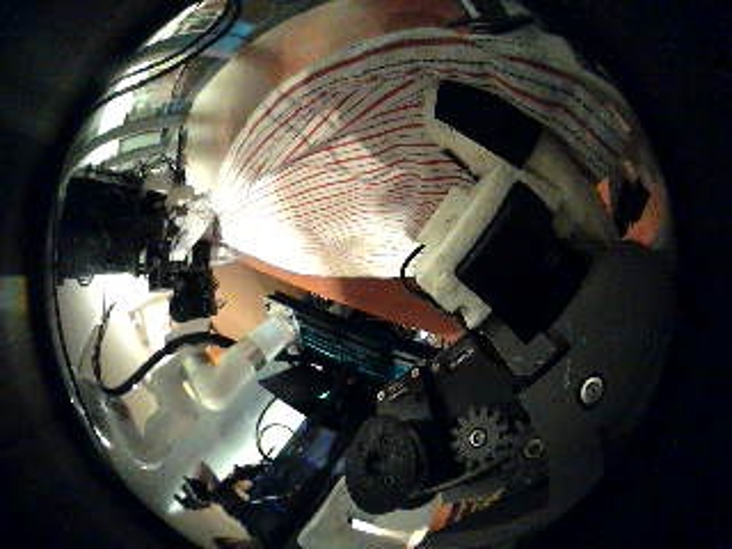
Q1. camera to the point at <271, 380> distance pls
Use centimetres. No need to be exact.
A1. 42 cm

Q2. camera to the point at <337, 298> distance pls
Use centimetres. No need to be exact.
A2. 29 cm

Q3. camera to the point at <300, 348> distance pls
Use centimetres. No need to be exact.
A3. 51 cm

